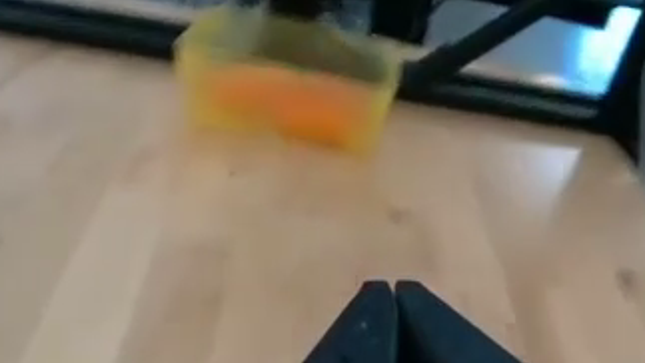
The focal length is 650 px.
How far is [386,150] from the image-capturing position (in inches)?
22.65

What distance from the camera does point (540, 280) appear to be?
0.450m

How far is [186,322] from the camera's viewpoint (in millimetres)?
359

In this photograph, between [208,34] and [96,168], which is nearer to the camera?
[96,168]

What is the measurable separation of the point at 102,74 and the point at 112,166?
0.160m

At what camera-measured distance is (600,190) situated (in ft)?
1.909

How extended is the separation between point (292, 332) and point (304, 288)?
0.040m

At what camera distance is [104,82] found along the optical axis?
59.5 centimetres

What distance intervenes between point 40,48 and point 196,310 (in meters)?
0.388

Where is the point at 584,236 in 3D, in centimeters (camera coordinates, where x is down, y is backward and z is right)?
(4.4, -51.0, 20.8)

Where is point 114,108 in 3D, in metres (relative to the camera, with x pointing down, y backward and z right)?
(-0.062, -0.557, -0.177)

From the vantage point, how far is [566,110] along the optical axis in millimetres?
694

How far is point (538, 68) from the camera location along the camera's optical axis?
0.782m

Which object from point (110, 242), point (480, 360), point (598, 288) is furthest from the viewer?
point (598, 288)

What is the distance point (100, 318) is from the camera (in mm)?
351

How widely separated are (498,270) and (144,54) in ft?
1.347

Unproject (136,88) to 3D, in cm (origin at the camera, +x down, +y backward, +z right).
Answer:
(-8.4, -59.4, -16.9)

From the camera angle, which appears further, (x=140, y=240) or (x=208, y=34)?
(x=208, y=34)

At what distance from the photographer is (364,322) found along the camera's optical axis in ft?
0.289

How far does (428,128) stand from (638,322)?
273 millimetres

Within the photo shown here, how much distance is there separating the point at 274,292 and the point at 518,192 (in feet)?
0.853

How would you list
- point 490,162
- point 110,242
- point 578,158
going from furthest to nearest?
1. point 578,158
2. point 490,162
3. point 110,242
